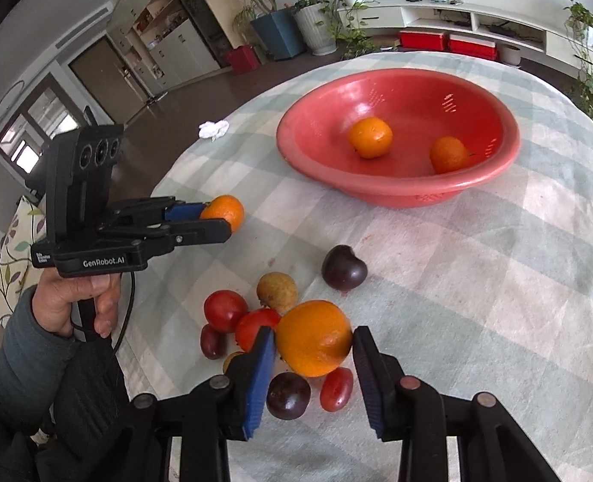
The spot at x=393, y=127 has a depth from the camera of 25 cm.
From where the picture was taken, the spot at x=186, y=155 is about 39 cm away.
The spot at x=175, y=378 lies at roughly 18 cm from the camera.
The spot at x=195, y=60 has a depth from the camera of 293 cm.
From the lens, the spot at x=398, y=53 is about 39 cm away.
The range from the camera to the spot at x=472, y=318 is 13 cm.
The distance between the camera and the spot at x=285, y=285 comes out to 17 cm.
